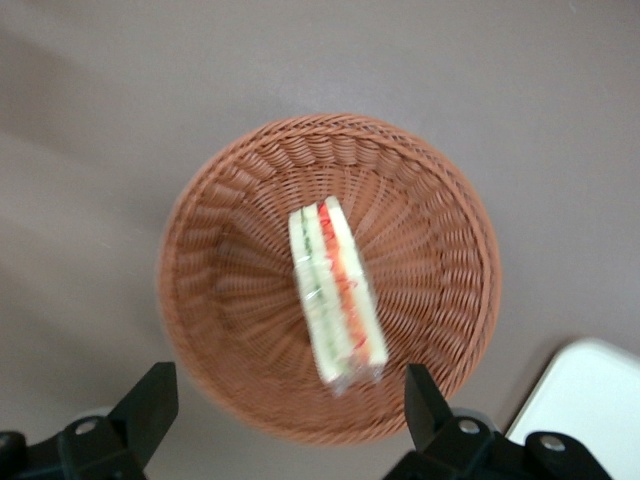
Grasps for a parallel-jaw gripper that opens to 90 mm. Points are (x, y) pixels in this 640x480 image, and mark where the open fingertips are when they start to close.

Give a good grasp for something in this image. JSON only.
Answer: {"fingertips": [[288, 299], [377, 270]]}

